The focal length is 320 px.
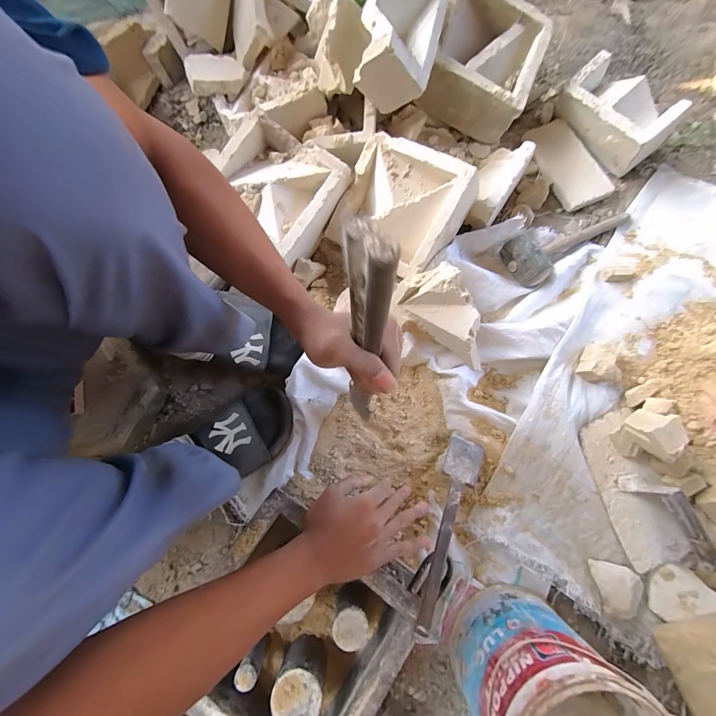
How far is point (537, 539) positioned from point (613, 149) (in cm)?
76.4

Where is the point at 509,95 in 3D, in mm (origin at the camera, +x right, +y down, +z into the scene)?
(278, -481, 582)

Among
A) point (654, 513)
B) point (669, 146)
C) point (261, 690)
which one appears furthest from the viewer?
point (669, 146)

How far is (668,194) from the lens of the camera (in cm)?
65.5

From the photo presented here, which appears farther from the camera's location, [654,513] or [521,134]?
[521,134]

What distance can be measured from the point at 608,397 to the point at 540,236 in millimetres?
327

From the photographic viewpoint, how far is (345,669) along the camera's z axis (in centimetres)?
42.8

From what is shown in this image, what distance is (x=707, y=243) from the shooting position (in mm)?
608

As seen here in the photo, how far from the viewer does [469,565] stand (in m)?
0.51

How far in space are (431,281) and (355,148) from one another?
1.055ft

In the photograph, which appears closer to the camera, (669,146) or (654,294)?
(654,294)

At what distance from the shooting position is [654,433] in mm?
469

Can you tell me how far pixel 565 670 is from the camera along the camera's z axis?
329 mm

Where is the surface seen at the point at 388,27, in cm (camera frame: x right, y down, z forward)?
(4.6, -50.1, 48.1)

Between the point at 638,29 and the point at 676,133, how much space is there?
0.39m

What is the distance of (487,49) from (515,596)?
0.91m

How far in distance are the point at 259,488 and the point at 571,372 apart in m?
0.58

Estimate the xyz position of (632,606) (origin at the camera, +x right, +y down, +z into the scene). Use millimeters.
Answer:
(400, 362, 463)

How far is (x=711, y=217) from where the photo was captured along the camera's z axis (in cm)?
61.9

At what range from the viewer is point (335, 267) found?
2.106ft

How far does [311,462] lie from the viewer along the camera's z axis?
54.5 centimetres

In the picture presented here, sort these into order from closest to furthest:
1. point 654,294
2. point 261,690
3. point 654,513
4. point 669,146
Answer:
point 261,690, point 654,513, point 654,294, point 669,146

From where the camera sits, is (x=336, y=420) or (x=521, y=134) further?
(x=521, y=134)
